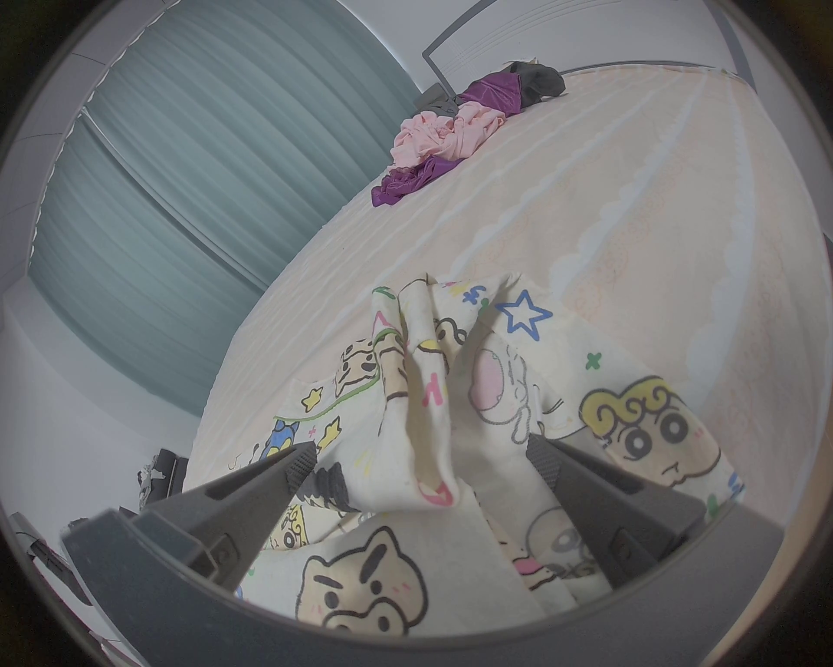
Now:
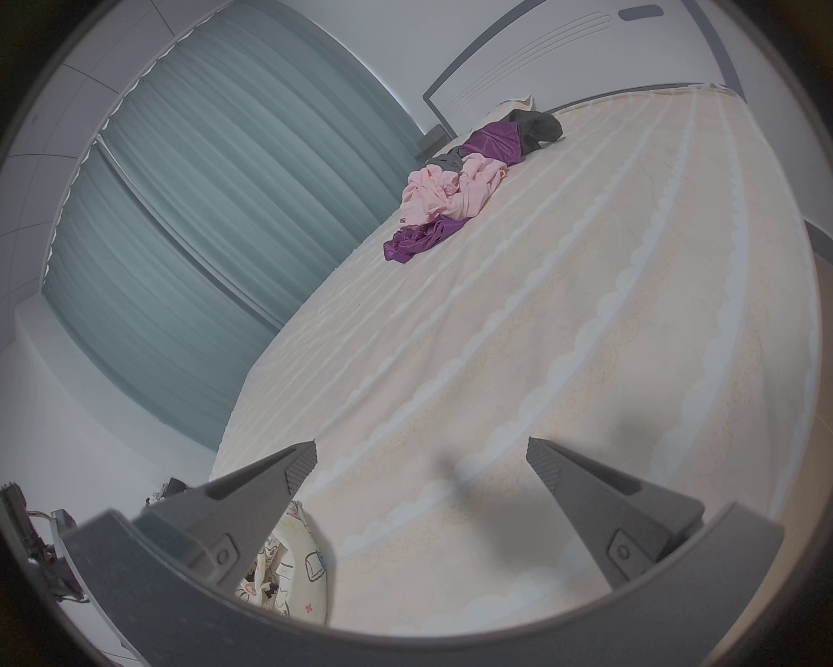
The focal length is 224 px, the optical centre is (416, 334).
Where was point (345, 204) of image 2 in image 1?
[336, 161]
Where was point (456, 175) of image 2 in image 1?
[451, 119]
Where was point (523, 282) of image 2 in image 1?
[518, 199]
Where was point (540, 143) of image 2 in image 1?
[542, 98]
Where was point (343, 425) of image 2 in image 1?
[316, 359]
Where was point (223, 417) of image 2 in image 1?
[211, 384]
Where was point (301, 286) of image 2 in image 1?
[288, 247]
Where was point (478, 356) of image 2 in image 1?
[466, 268]
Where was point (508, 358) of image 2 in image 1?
[500, 265]
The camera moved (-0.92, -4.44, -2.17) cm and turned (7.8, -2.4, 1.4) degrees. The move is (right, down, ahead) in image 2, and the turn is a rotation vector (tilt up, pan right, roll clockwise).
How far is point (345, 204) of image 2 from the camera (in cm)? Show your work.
In image 1: (336, 161)
Lens distortion: too large to triangulate
Depth ≈ 136.3 cm
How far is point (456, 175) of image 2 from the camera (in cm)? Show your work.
In image 1: (451, 119)
Lens distortion: too large to triangulate
Depth ≈ 42.0 cm
